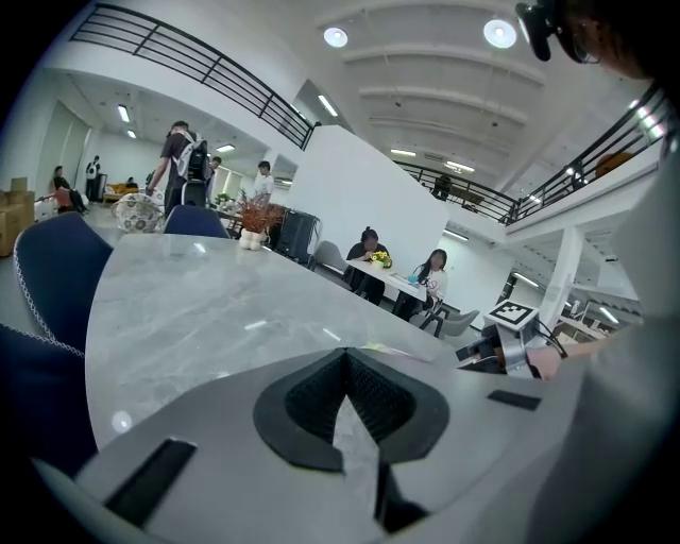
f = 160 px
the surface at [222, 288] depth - 324 mm.
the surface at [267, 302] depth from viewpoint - 353 mm.
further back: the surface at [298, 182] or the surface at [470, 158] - The surface at [470, 158].
